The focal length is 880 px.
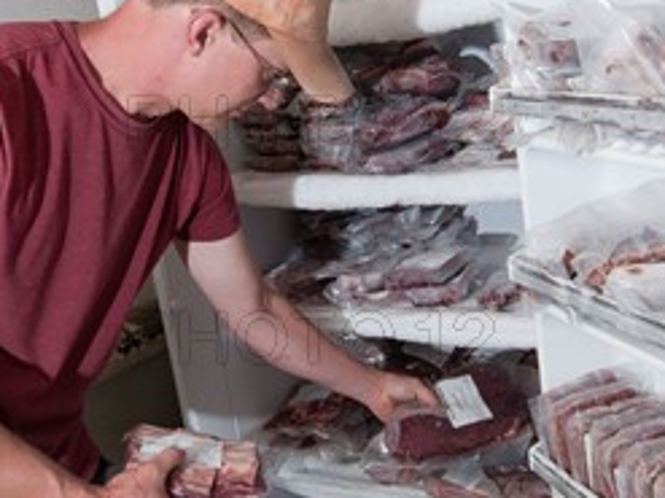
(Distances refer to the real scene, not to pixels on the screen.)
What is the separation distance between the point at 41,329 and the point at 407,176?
63 centimetres

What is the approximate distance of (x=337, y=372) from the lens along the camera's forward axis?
165cm

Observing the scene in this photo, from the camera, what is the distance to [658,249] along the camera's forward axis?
1.19 meters

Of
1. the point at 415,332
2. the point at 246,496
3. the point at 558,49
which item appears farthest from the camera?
the point at 415,332

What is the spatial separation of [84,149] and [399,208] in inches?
29.6

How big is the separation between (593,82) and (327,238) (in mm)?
944

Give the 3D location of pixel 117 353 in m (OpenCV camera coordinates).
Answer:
(-0.52, 0.25, 2.20)

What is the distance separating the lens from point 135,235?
1435 mm

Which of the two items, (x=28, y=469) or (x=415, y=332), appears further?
(x=415, y=332)

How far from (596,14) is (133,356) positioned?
155 centimetres

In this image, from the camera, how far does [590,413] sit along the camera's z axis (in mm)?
1323

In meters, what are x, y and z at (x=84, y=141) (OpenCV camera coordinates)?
(-0.35, -0.16, 1.29)

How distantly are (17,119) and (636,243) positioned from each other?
857mm

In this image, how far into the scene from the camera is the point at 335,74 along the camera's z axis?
1251 millimetres

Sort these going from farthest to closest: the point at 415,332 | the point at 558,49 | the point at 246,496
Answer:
the point at 415,332 > the point at 246,496 > the point at 558,49

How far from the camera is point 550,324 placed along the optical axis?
1.38 m

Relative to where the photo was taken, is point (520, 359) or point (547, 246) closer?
point (547, 246)

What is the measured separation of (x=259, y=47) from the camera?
1.20 meters

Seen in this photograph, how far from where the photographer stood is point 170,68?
48.7 inches

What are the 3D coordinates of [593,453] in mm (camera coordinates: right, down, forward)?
(375, 291, 1262)

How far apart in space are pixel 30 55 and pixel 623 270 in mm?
857

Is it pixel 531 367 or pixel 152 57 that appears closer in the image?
pixel 152 57

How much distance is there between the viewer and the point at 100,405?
2231 millimetres
